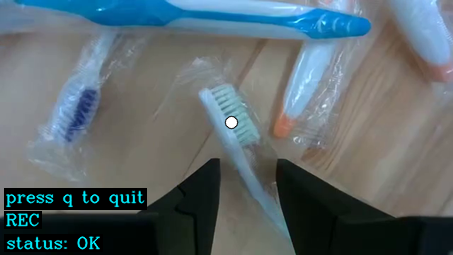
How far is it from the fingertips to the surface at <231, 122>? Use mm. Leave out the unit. 23
